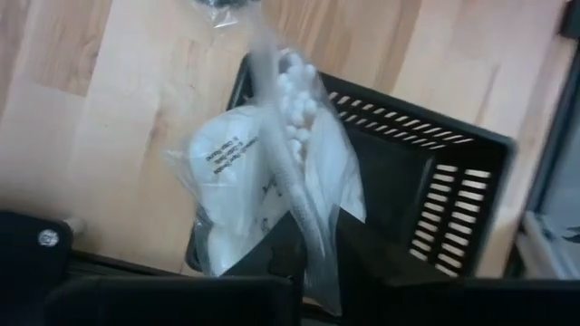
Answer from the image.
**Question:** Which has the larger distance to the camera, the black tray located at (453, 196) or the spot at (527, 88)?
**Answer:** The spot at (527, 88).

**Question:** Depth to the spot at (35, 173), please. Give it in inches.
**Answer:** 7.2 inches.

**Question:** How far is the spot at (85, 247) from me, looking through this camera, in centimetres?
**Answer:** 19.0 centimetres.

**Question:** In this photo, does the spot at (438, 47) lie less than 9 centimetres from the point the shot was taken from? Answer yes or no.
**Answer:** No.

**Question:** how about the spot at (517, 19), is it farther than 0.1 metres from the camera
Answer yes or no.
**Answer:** Yes.

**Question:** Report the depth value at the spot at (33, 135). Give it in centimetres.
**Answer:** 18.2 centimetres.

